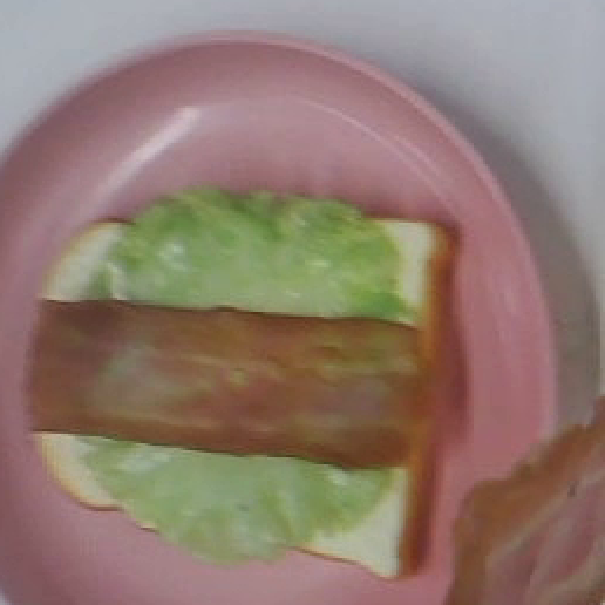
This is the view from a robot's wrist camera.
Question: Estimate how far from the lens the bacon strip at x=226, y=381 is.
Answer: 346 mm

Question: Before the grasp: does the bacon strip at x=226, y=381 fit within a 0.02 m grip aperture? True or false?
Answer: false

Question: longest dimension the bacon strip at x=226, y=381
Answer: 121 mm

